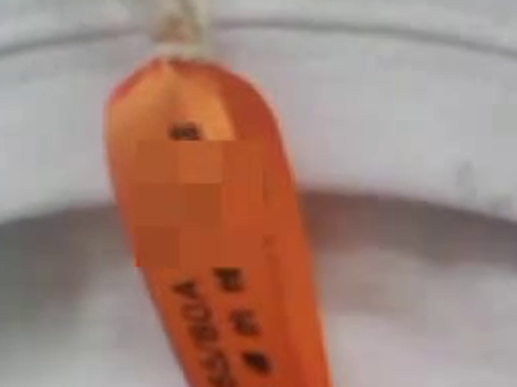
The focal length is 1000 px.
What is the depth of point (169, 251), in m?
0.10
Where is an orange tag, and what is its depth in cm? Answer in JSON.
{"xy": [202, 176], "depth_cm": 9.6}
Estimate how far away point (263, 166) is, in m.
0.10
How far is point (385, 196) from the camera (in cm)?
11.0
